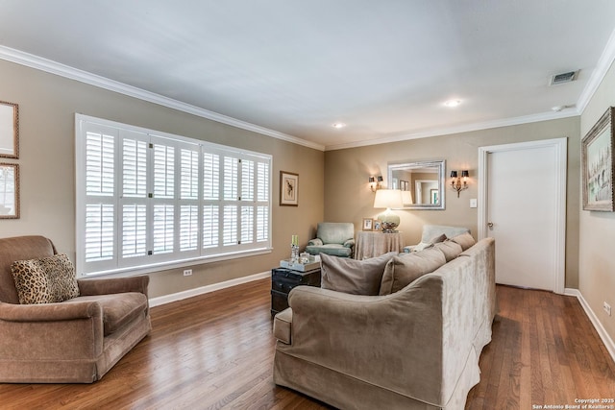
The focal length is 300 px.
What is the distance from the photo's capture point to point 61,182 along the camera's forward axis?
9.64ft

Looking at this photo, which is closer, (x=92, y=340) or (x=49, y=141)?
(x=92, y=340)

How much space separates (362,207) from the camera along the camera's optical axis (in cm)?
594

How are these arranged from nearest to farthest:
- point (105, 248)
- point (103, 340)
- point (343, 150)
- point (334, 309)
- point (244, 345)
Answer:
point (334, 309)
point (103, 340)
point (244, 345)
point (105, 248)
point (343, 150)

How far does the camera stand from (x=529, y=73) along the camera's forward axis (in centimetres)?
295

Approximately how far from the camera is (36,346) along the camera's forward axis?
6.58 feet

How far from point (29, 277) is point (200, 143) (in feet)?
7.99

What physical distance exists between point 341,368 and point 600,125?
3.21m

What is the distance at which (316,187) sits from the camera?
6.27m

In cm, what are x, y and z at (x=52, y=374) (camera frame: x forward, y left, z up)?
(202, 172, -115)

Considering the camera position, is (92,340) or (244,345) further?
(244,345)

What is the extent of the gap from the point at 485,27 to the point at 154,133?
11.6 ft

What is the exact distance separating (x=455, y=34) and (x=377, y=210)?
378 cm

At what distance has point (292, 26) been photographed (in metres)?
2.24

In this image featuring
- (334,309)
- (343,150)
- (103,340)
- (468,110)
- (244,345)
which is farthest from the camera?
(343,150)

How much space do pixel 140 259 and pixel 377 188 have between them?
411cm

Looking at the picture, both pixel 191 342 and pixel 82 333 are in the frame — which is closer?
pixel 82 333

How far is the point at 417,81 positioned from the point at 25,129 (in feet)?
12.5

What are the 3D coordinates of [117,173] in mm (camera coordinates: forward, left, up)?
(3311, 2101, 351)

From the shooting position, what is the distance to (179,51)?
8.57 ft

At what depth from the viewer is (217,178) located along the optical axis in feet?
14.3

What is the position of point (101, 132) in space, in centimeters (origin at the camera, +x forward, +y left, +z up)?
(320, 220, 78)

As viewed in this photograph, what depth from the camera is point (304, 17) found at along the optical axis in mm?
2129
